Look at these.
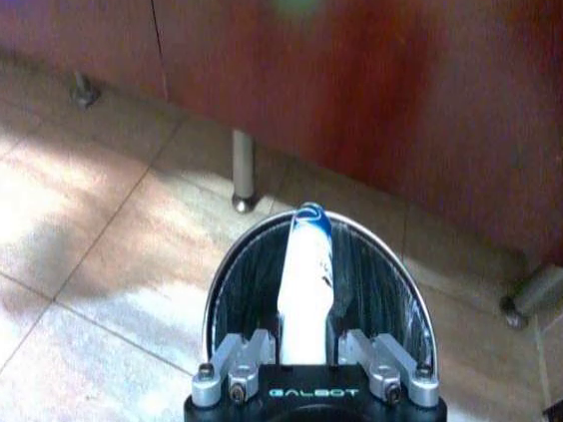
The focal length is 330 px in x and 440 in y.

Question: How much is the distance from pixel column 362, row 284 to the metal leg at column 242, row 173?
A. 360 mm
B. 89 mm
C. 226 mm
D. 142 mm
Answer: A. 360 mm

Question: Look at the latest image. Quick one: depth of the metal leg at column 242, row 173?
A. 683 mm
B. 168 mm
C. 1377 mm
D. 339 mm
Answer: A. 683 mm

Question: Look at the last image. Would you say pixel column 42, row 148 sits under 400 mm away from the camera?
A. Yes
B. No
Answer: B. No

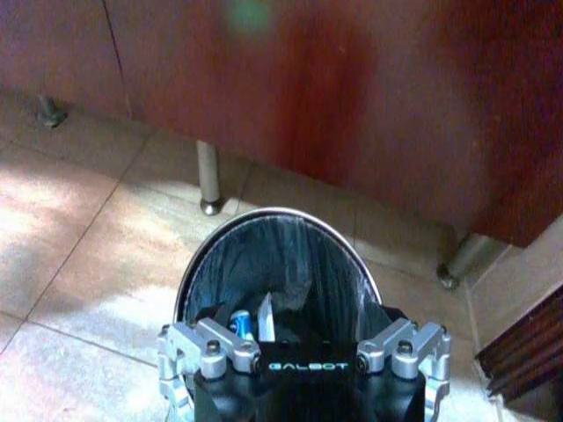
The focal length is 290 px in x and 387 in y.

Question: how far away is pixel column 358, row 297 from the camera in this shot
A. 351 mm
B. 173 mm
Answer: A. 351 mm

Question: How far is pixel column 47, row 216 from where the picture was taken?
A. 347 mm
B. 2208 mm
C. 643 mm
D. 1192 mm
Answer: C. 643 mm

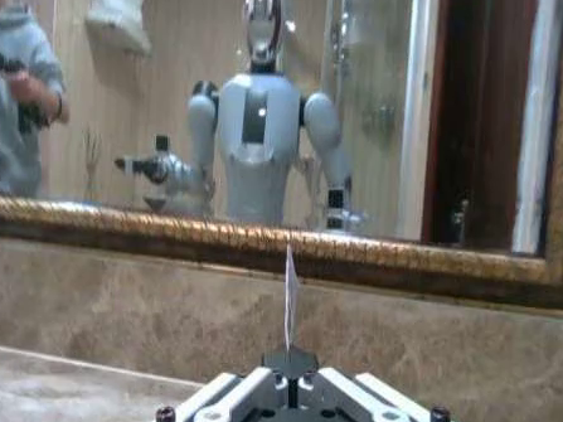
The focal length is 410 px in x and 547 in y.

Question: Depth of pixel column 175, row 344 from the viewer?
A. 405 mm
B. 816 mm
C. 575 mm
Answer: C. 575 mm

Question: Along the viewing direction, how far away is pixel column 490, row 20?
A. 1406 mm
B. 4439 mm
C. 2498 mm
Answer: A. 1406 mm

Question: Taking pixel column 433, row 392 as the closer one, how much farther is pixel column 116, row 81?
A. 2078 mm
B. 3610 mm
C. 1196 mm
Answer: A. 2078 mm

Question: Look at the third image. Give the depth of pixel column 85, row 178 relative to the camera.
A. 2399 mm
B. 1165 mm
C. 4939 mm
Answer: A. 2399 mm

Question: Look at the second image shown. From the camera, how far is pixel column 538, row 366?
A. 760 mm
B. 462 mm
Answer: B. 462 mm

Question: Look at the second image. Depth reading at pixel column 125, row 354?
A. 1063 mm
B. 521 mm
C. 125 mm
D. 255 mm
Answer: B. 521 mm

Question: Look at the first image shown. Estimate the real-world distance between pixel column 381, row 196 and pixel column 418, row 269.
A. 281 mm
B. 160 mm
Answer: B. 160 mm

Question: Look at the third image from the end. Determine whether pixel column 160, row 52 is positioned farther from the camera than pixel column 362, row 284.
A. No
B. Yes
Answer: B. Yes

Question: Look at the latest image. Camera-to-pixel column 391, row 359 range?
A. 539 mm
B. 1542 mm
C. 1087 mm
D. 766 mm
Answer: A. 539 mm

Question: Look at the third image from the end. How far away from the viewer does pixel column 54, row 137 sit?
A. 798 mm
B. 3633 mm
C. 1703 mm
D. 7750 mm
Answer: A. 798 mm

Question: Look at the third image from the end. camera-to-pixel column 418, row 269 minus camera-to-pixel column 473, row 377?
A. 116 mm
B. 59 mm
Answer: A. 116 mm

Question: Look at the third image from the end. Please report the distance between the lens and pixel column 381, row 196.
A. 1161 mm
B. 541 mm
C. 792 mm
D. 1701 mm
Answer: C. 792 mm

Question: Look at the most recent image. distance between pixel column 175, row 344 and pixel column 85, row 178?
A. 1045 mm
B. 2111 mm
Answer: B. 2111 mm

